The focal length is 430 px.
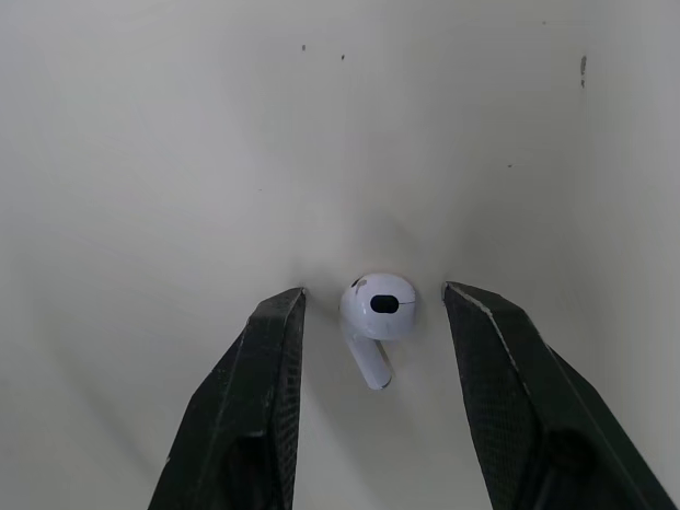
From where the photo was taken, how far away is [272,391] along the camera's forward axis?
64 mm

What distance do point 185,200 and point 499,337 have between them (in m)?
0.072

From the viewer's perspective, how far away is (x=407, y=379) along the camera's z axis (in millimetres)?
107

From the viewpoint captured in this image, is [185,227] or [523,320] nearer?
[523,320]

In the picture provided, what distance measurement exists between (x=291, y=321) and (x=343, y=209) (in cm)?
2.9

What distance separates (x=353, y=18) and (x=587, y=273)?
7.6 cm

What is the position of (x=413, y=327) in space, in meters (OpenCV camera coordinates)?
(0.018, 0.018, 0.103)

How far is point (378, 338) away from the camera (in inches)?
3.94

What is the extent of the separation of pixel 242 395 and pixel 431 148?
2.45 inches

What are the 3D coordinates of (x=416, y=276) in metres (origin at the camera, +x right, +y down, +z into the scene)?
(0.018, 0.005, 0.100)

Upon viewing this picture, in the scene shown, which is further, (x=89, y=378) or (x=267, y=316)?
(x=89, y=378)

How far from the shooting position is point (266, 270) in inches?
4.00

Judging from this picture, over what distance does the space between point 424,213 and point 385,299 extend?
0.070 feet

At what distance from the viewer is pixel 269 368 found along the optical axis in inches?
2.66

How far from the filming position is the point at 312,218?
9.7cm

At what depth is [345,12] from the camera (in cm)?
8.4

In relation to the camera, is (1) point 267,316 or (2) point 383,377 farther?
(2) point 383,377

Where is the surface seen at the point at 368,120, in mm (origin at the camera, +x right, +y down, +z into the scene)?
(6, -28, 90)

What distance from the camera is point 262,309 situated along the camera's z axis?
0.080 meters

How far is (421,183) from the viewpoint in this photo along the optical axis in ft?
0.308
